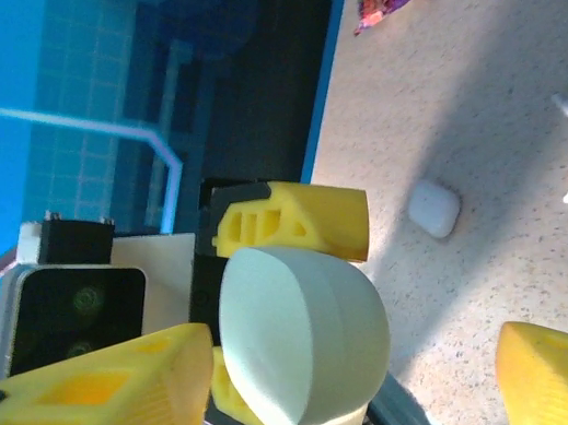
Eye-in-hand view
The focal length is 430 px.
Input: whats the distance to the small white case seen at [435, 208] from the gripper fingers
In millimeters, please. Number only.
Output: 311
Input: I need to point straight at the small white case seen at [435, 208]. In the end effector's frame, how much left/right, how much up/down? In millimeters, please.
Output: 78 right / 120 down
